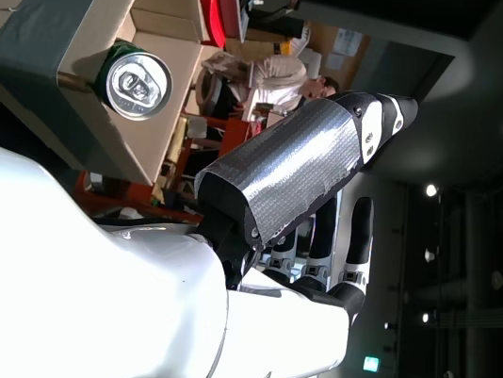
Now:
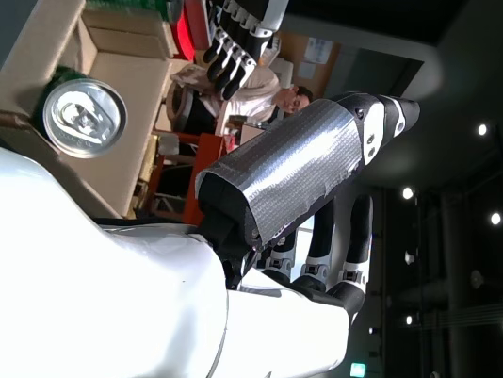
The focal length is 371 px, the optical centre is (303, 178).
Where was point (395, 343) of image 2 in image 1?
[410, 339]
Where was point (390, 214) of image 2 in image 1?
[412, 210]
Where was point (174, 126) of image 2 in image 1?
[203, 111]
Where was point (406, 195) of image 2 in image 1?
[429, 192]
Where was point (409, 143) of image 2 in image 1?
[432, 140]
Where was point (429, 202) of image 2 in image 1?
[452, 200]
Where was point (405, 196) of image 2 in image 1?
[428, 193]
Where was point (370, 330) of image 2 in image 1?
[386, 325]
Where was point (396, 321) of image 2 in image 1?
[412, 318]
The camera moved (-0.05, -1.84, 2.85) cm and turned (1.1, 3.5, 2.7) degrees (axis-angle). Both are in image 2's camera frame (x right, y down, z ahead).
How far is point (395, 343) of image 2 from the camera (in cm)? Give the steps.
Match in image 1: (410, 339)
Lens distortion: small
With the camera's turn undone = (410, 339) rotated by (-1.1, -3.5, -2.7) degrees = (394, 340)
Shift in y = 340 − 343 = -3 px, too small to triangulate
Depth ≈ 546.5 cm
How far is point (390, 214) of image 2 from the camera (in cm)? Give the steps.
Match in image 1: (412, 210)
Lens distortion: small
With the camera's turn undone = (412, 210) rotated by (-1.1, -3.5, -2.7) degrees = (389, 212)
Shift in y = 212 − 214 = -2 px, too small to triangulate
Depth ≈ 593.2 cm
